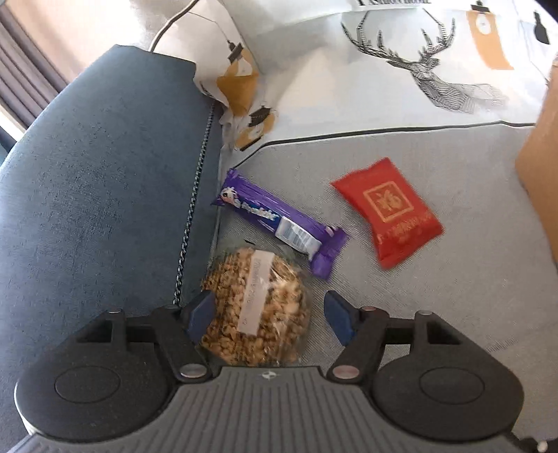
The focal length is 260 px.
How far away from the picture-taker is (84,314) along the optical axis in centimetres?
9.1

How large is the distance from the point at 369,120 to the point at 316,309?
0.186 meters

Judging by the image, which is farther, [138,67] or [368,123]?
[368,123]

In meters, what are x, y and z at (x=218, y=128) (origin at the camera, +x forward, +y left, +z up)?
(0.294, 0.065, 0.128)

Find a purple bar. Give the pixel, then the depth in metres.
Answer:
(283, 223), 0.175 metres

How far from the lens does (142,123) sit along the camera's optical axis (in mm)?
153

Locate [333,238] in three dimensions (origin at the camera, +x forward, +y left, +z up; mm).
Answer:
(174, -43, -3)

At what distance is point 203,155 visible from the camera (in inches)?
9.44

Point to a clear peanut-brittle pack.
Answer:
(256, 307)

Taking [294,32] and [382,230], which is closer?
[382,230]

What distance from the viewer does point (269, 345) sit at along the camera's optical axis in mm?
136

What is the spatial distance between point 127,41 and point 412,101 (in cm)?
32.0

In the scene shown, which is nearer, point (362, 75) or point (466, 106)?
point (466, 106)

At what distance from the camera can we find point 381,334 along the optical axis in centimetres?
8.0

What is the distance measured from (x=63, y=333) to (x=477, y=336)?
8.97 inches

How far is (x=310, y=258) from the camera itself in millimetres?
170

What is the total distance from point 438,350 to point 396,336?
2.4 centimetres

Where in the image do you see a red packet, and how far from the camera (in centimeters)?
[389,209], 16.6 centimeters

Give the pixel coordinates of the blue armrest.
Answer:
(98, 181)

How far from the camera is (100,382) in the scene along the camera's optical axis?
47 millimetres

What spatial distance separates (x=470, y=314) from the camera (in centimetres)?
12.6
